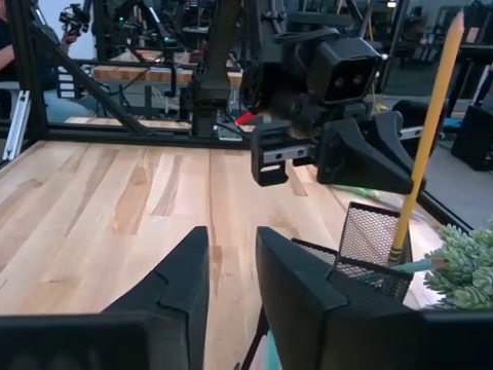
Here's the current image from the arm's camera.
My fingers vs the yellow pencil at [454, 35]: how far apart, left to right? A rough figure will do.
0.13 meters right
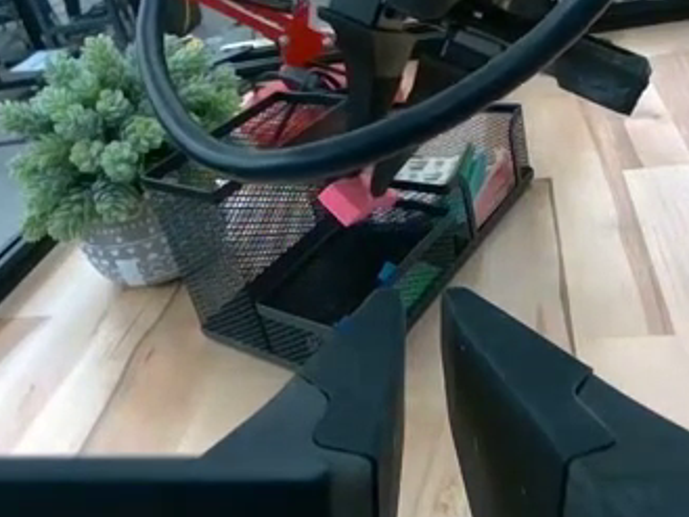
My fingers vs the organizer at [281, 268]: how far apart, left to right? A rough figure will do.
0.05 meters left
